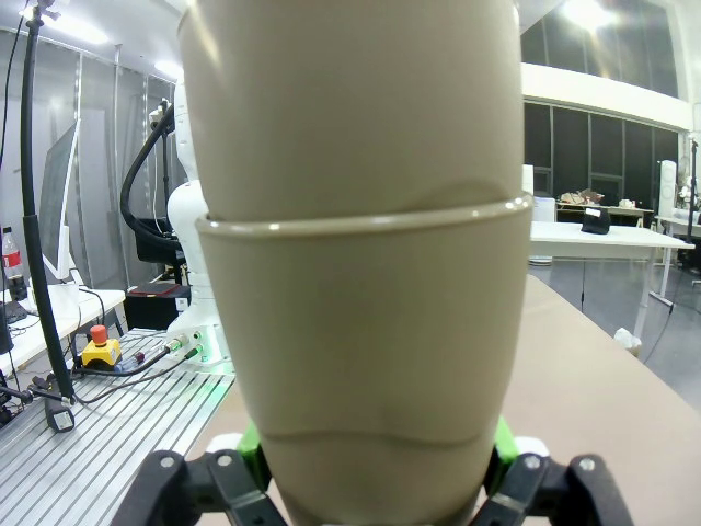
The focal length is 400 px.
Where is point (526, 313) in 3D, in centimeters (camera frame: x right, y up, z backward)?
(33.7, -7.6, -70.4)

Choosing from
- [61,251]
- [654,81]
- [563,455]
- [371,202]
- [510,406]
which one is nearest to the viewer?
[371,202]

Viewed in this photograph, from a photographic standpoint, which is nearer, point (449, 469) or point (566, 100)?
point (449, 469)

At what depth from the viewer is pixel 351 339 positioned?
0.067m

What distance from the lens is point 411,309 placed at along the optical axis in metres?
0.065

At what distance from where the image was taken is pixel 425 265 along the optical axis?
6.2 cm

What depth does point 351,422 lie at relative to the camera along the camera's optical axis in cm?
7.5

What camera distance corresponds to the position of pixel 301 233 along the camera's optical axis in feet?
0.200

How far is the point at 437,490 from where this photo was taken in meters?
0.084

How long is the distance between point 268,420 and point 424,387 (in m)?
0.035

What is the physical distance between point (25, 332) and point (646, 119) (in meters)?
7.661

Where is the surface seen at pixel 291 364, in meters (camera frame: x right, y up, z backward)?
(-0.011, -0.017, -0.071)

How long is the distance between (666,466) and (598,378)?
192 mm

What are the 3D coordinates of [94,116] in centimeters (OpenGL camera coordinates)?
(-233.1, 143.3, -283.6)

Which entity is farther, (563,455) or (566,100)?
(566,100)

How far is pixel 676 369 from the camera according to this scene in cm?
187.6

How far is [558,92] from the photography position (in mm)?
5032

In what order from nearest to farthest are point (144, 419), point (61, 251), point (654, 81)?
point (144, 419) < point (61, 251) < point (654, 81)

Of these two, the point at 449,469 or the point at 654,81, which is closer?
the point at 449,469

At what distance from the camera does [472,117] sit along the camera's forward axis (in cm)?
5.8

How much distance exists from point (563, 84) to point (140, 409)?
21.437ft

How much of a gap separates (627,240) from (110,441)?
211.6 cm

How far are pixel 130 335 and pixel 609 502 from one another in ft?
3.616
